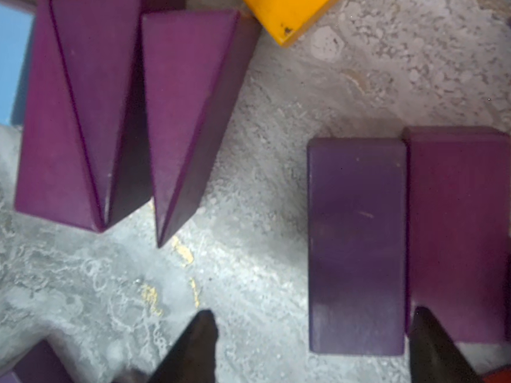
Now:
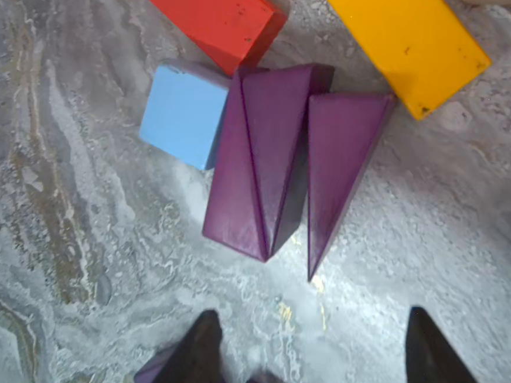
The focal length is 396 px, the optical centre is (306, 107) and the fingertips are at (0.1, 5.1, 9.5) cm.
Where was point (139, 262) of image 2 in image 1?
out of view
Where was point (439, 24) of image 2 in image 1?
out of view
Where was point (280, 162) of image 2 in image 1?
[112, 104]
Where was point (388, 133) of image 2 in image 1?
[254, 69]
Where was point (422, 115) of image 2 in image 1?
[284, 38]
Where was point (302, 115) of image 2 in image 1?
[134, 41]
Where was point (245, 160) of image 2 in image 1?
[63, 105]
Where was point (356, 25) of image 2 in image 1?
out of view
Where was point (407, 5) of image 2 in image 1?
out of view
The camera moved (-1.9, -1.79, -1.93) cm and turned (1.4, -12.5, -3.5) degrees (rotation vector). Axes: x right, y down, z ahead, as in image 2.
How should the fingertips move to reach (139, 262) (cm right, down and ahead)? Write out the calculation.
Match in image 1: out of view, so can't triangulate
Estimated depth ≈ 18.8 cm
Right of the camera ≈ -7.9 cm
Down from the camera ≈ 6.9 cm
Offset = (right, down, depth) - fingertips = (-7.9, 6.9, 18.8) - (0.1, 5.1, 9.5) = (-8.0, 1.8, 9.3) cm
Between the fingers? no
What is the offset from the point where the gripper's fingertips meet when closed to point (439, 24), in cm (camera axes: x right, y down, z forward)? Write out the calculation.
Match in image 1: out of view, so can't triangulate
Estimated depth ≈ 12.8 cm
Right of the camera ≈ 4.3 cm
Down from the camera ≈ -2.5 cm
Offset = (right, down, depth) - fingertips = (4.3, -2.5, 12.8) - (0.1, 5.1, 9.5) = (4.2, -7.6, 3.3) cm
Between the fingers? no
